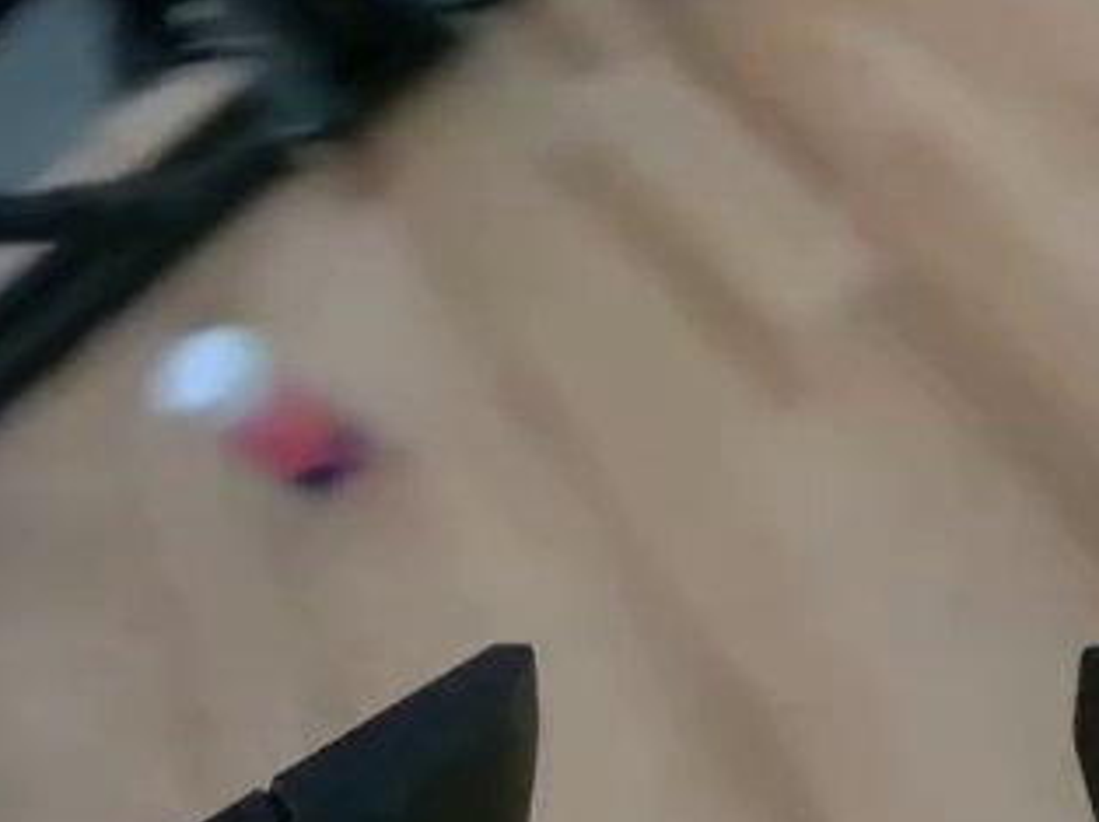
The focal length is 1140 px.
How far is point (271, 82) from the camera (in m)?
0.598
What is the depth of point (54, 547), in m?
0.542
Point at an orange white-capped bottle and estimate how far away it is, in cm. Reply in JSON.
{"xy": [218, 383], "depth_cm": 42.2}
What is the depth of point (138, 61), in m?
0.734
